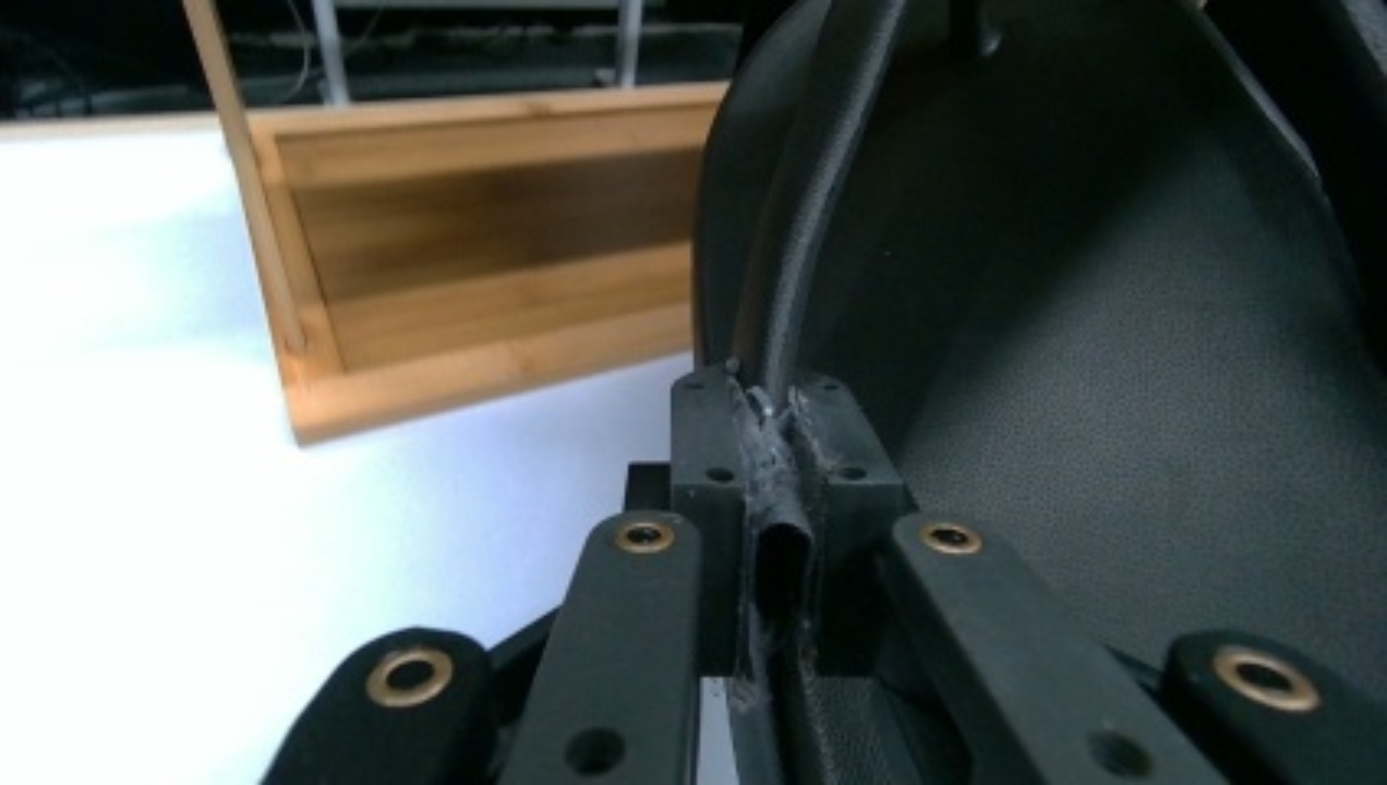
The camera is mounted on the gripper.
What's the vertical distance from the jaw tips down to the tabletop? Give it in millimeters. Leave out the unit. 110
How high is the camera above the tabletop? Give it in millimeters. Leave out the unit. 192
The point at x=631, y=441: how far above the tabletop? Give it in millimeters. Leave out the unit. 0
